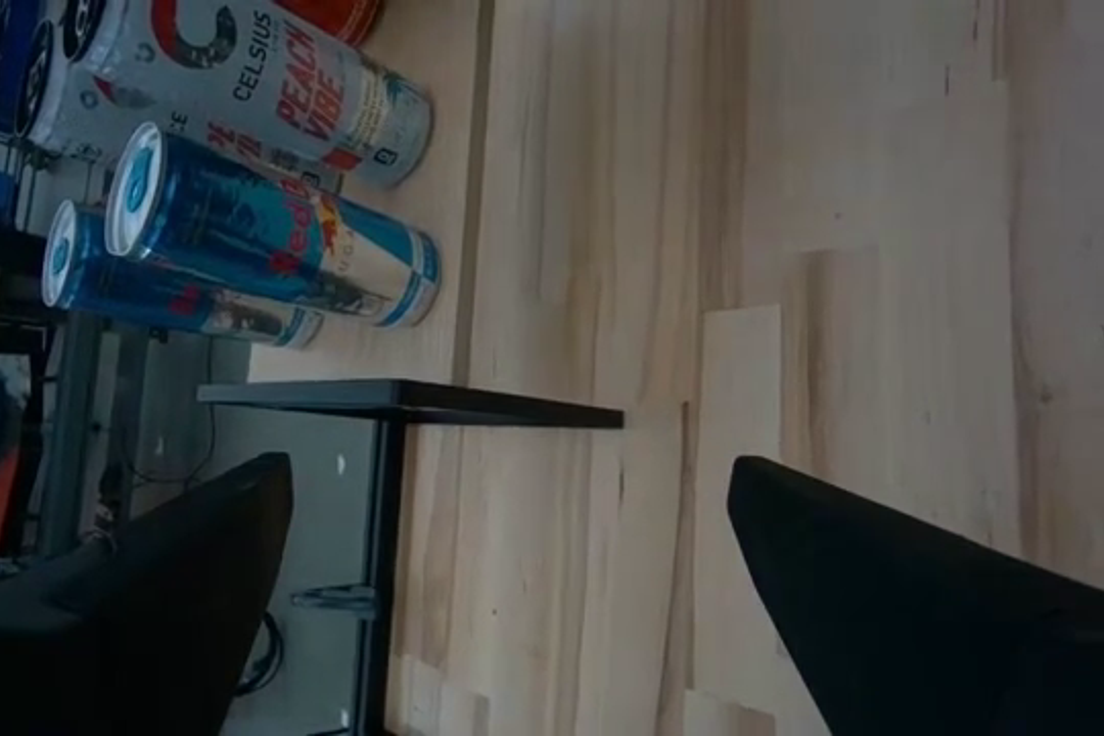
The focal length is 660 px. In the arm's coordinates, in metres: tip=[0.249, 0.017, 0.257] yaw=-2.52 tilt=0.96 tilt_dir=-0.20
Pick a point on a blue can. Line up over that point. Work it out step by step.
Blue can: pixel (238, 227)
Spot straight below the gripper: (901, 538)
Offset right in the picture ≈ -0.139 m
Offset up in the picture ≈ 0.108 m
Picture right, in the arm's axes = (cos(yaw), sin(yaw)) = (cos(-2.52), sin(-2.52)) = (-0.813, -0.582)
Picture up, in the arm's axes = (-sin(yaw), cos(yaw)) = (0.582, -0.813)
Move = offset right × picture right + offset up × picture up = -0.139 × (-0.813, -0.582) + 0.108 × (0.582, -0.813) = (0.176, -0.007) m
Goal = tip + move = (0.249, 0.017) + (0.176, -0.007) = (0.425, 0.010) m
Length of the move = √(0.176² + (-0.007)²) = 0.176 m
Lined up to begin with (within 0.02 m)? 0.176 ≥ 0.02, so no
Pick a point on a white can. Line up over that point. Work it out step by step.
White can: pixel (223, 58)
Spot straight below the gripper: (901, 538)
Offset right in the picture ≈ -0.139 m
Offset up in the picture ≈ 0.177 m
Picture right, in the arm's axes = (cos(yaw), sin(yaw)) = (cos(-2.52), sin(-2.52)) = (-0.813, -0.582)
Picture up, in the arm's axes = (-sin(yaw), cos(yaw)) = (0.582, -0.813)
Move = offset right × picture right + offset up × picture up = -0.139 × (-0.813, -0.582) + 0.177 × (0.582, -0.813) = (0.216, -0.063) m
Goal = tip + move = (0.249, 0.017) + (0.216, -0.063) = (0.465, -0.046) m
Length of the move = √(0.216² + (-0.063)²) = 0.225 m
Lined up to begin with (within 0.02 m)? 0.225 ≥ 0.02, so no
